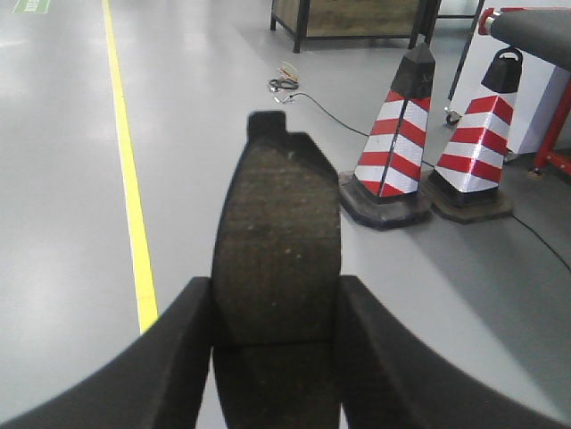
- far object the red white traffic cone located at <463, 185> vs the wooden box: The wooden box
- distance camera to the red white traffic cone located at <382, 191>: 174.6 centimetres
